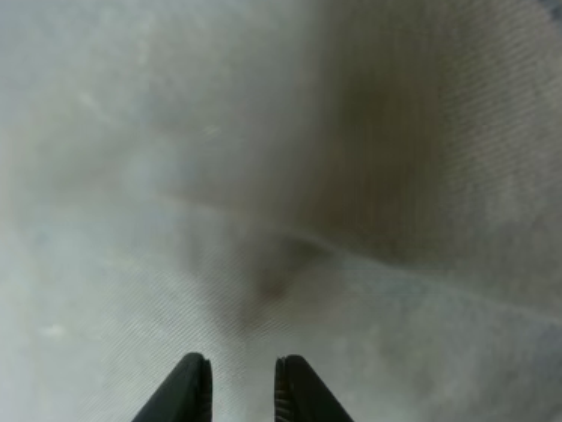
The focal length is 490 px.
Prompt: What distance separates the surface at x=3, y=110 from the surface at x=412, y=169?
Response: 4 in.

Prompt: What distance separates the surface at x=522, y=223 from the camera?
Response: 4 in.

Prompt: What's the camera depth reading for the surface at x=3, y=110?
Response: 4 in.

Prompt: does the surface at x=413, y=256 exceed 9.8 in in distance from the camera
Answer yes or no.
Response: No.

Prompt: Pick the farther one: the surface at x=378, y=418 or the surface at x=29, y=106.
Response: The surface at x=378, y=418.

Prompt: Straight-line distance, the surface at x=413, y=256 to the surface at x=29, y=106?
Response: 4 in.

